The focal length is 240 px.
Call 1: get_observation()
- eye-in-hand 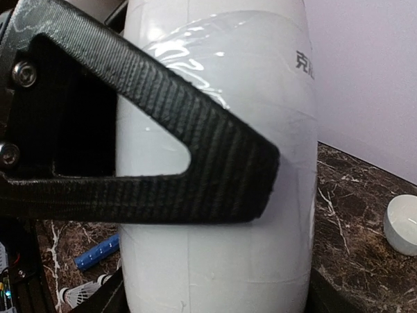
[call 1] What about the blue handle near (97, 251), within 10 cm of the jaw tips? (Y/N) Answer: N.
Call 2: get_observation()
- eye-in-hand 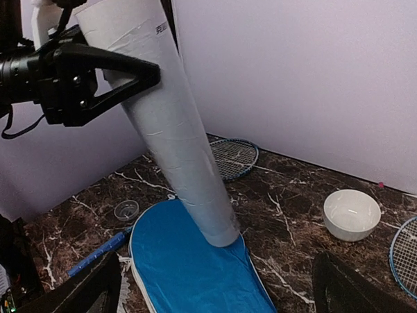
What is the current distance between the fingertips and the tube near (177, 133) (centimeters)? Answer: 14.8
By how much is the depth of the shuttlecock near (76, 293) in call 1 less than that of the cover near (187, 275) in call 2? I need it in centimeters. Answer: 31.4
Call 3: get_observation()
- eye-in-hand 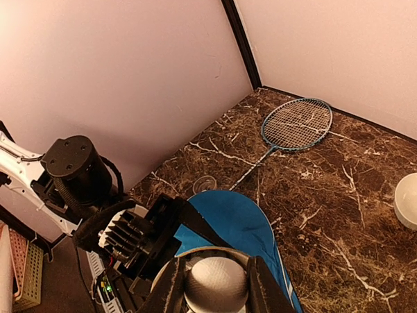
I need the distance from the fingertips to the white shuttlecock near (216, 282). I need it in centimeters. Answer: 1.5
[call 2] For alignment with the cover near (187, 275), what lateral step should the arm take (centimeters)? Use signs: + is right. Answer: -5.0
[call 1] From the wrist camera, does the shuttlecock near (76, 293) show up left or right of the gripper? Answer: left
